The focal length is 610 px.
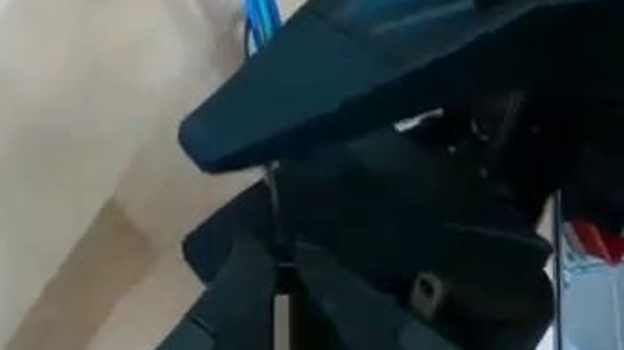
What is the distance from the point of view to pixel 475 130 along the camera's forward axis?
0.535 ft

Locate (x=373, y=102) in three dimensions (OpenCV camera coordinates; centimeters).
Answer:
(1.1, -1.4, 11.6)

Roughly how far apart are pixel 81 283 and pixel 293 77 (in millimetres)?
80

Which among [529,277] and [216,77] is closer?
[529,277]

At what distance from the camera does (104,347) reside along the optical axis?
15.3cm

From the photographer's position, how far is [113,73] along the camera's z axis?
0.175 m

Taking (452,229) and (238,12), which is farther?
(238,12)

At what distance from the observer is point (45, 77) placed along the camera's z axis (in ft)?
0.505

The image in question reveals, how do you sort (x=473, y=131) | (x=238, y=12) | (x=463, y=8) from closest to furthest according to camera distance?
(x=463, y=8) < (x=473, y=131) < (x=238, y=12)

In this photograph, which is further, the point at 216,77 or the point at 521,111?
the point at 216,77

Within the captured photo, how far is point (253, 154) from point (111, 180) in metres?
0.067

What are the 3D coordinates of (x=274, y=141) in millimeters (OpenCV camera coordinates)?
(-8, -6, 116)

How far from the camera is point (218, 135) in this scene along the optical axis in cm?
11.8

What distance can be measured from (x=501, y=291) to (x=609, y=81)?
52mm

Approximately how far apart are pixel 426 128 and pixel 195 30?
93mm

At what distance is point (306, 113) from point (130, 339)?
0.086 m

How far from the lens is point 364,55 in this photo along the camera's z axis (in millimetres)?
118

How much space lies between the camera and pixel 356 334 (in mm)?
72

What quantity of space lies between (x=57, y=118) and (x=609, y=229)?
0.456 feet

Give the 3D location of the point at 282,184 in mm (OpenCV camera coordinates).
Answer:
(-8, 2, 149)

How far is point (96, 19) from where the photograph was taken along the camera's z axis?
0.174 m

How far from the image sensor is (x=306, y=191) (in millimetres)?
149

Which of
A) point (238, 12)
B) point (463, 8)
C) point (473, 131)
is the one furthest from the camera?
point (238, 12)
